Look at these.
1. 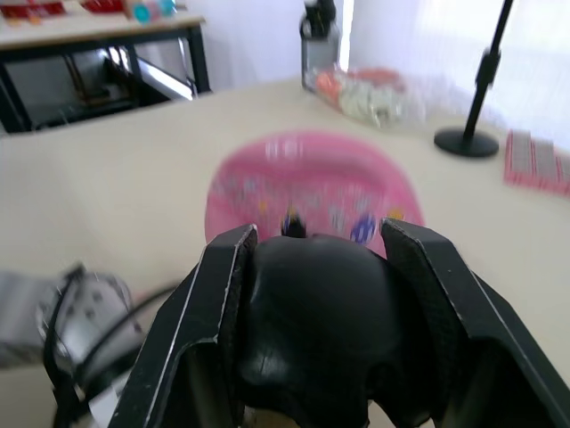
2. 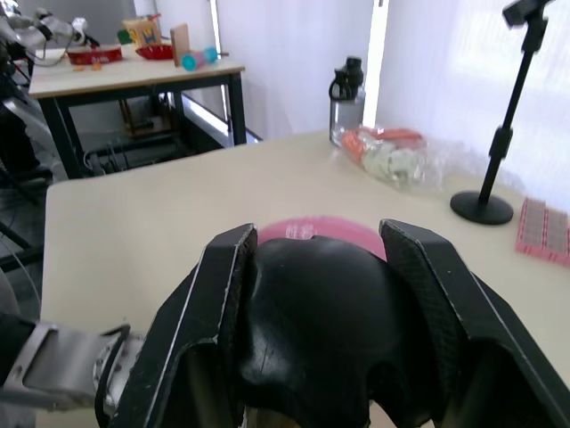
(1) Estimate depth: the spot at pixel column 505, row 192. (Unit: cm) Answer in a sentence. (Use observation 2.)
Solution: I'd estimate 68 cm.
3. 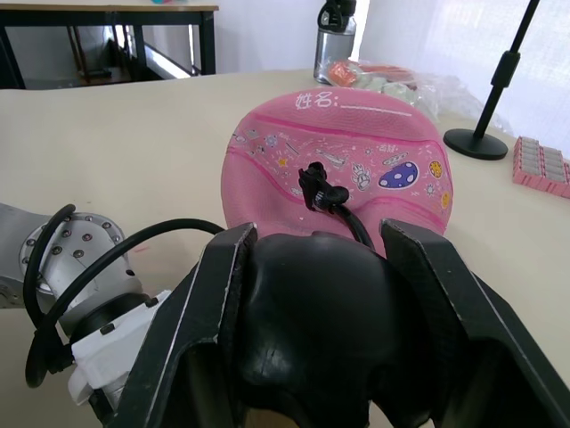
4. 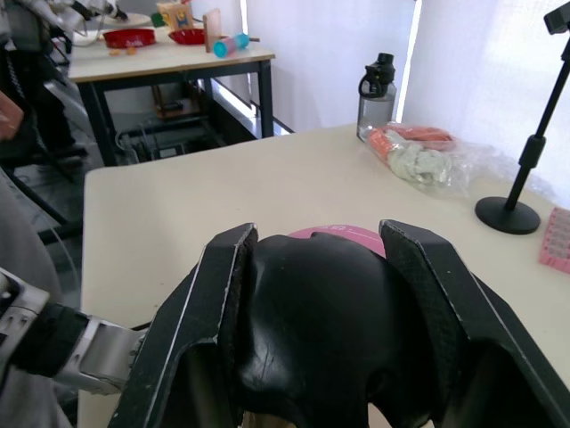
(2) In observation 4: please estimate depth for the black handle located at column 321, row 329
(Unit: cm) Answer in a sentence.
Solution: I'd estimate 6 cm.
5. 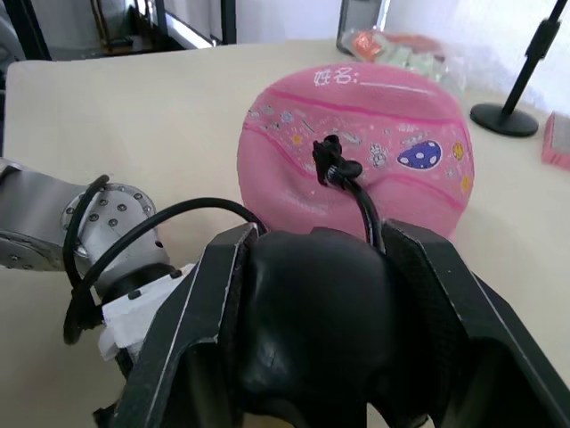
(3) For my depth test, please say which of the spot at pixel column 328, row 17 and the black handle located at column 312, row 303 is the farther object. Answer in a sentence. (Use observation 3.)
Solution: The spot at pixel column 328, row 17 is the more distant one.
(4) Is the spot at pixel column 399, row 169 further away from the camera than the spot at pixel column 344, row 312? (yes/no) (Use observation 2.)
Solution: yes
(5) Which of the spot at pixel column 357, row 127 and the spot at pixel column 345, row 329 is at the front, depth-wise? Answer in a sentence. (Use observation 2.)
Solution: The spot at pixel column 345, row 329 sits closer.
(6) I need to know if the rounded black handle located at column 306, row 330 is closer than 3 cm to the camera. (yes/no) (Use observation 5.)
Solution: no
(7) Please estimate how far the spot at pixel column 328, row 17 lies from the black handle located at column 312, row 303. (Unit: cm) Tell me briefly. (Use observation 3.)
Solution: About 81 cm.
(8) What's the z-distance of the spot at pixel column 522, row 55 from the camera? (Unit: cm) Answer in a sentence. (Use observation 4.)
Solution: The depth is 70 cm.
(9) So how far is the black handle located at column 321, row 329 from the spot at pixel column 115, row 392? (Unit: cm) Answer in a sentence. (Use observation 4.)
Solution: I'd say 31 cm.
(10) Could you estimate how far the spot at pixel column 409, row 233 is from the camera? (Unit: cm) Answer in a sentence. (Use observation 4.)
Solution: That's 8 cm.
